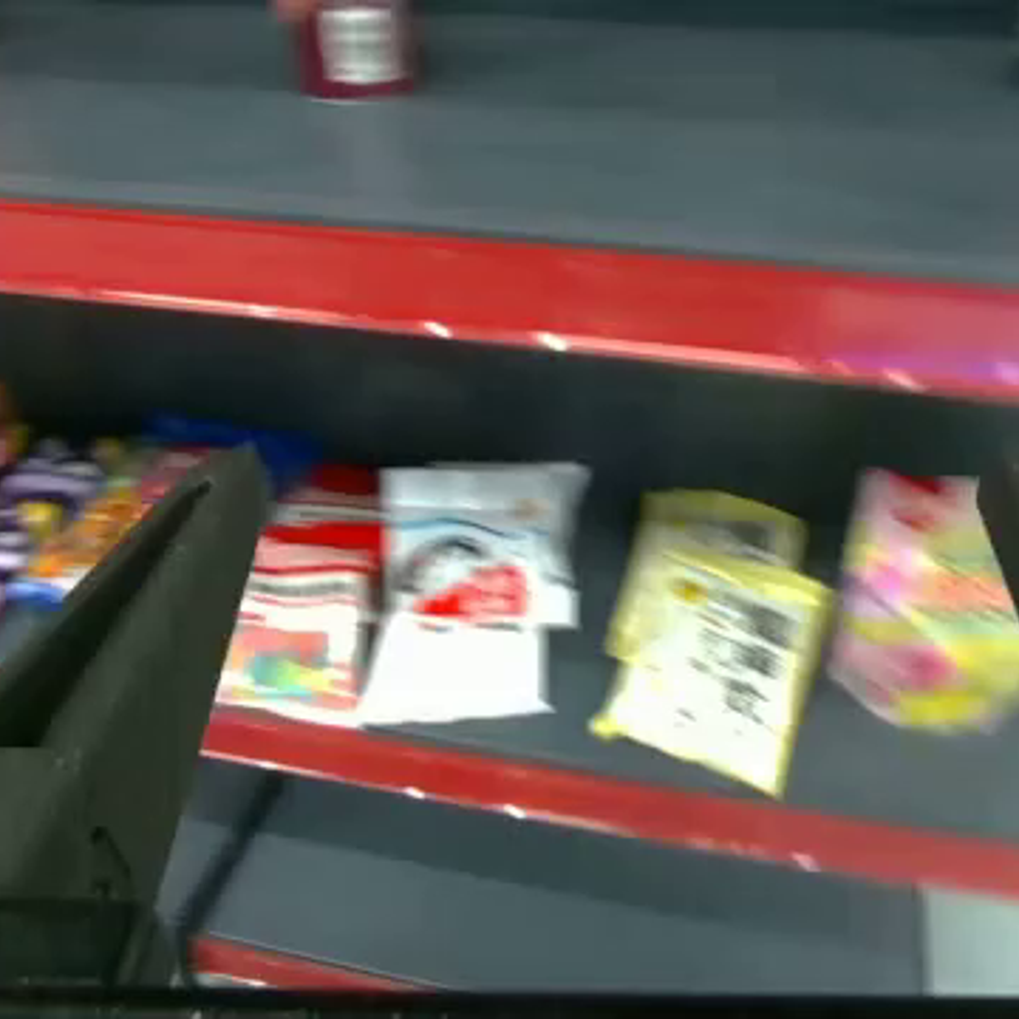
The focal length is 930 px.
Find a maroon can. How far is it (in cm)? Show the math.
Location: (343, 72)
Edges: (298, 49), (414, 49)
Span in the image = 414 - 298 = 116 px
Physical span ≈ 5.8 cm
Depth = focal length · physical span / span in the image = 930 · 5.8 / 116 = 46.5 cm
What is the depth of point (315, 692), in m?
0.70
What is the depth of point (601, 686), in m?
0.71
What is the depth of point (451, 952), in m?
0.96
